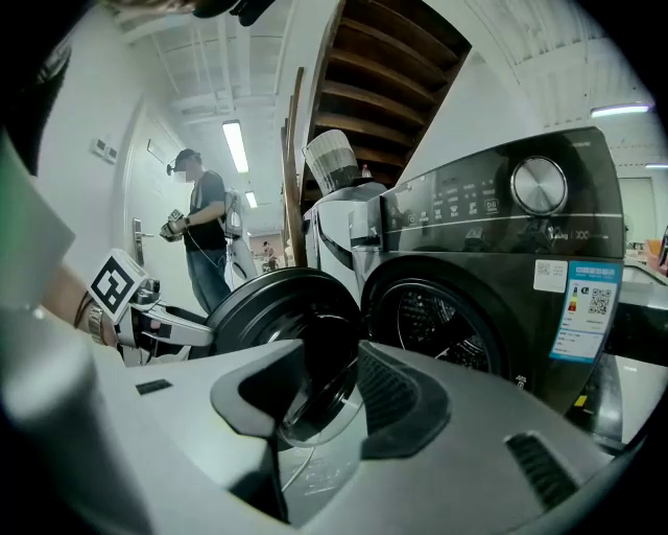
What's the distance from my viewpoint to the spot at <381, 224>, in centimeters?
34.7 cm.
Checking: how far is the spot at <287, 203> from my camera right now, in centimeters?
169.8 cm.
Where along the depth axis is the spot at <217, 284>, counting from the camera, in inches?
39.2 in.
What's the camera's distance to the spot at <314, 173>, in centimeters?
110.4 cm.
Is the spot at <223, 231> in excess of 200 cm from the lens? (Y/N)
N.
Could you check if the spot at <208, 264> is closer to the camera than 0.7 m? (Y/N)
N.
